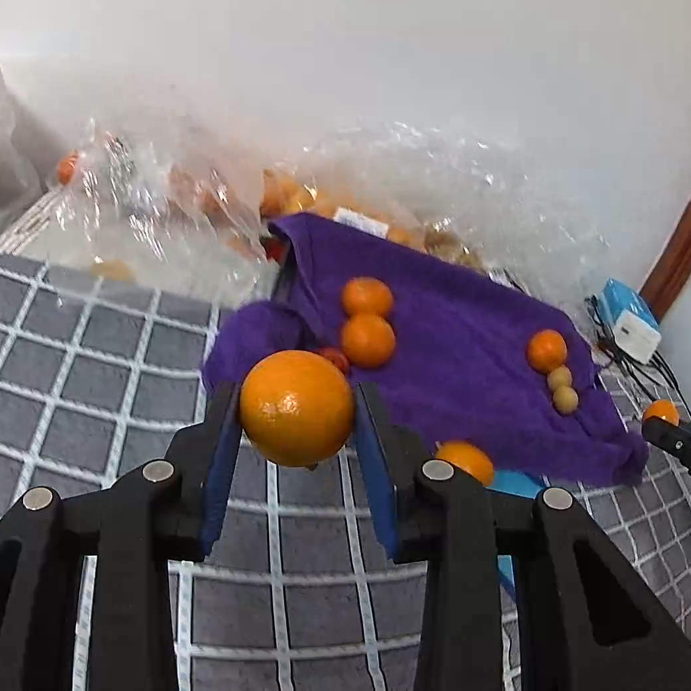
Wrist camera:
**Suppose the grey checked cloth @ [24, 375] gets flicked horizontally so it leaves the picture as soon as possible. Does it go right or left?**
Left

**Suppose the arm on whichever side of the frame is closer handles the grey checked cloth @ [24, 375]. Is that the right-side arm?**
No

